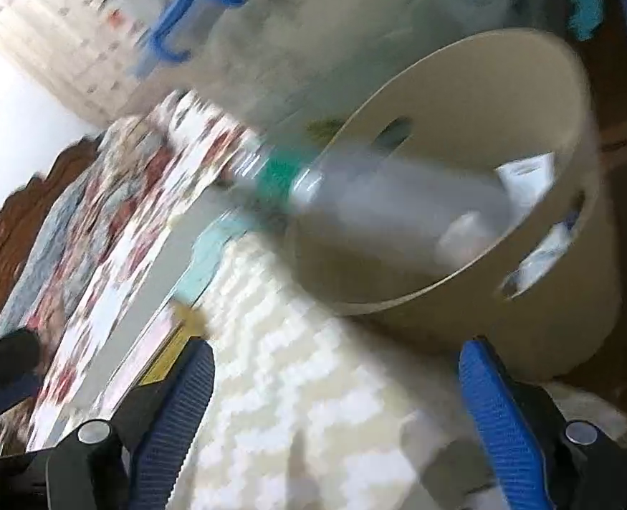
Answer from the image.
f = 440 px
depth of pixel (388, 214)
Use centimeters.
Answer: ~26.0 centimetres
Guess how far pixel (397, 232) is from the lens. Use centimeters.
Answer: ~25.6 centimetres
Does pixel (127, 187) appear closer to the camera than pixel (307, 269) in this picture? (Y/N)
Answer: N
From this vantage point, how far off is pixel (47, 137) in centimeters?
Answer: ~218.7 centimetres
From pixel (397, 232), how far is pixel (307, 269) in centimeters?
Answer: ~6.2 centimetres
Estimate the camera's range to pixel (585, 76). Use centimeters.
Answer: ~44.8 centimetres
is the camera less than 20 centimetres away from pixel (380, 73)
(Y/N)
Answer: N
